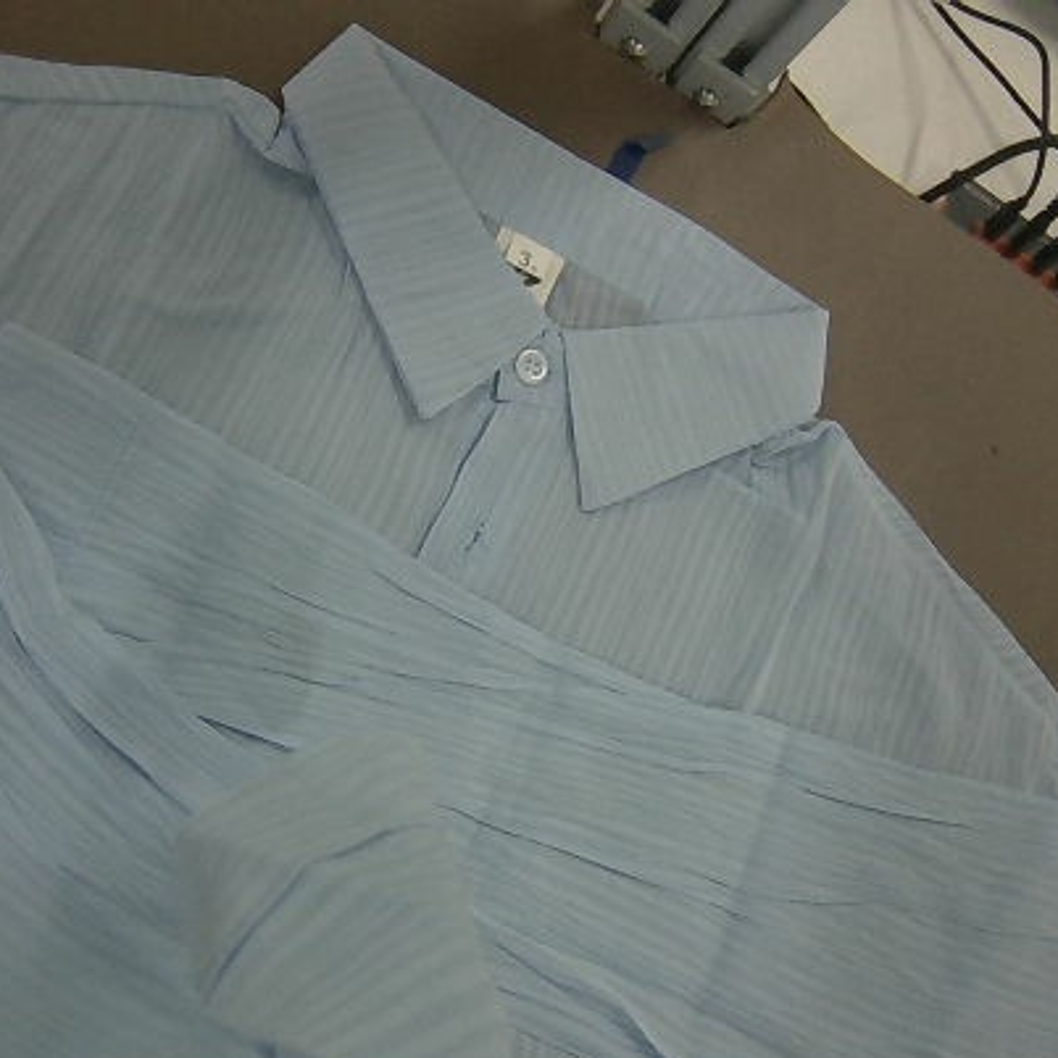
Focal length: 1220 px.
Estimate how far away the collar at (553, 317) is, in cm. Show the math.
True size ≈ 18.1 cm
Opposite edges: (311, 175), (761, 439)
Size in pixels = √((761 − 311)² + (439 − 175)²) = 522 px
Distance = focal length × true size ÷ size in pixels = 1220 × 18.1 ÷ 522 = 42.3 cm
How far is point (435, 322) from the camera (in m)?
0.413
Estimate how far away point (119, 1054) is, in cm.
34.3
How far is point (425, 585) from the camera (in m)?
0.399
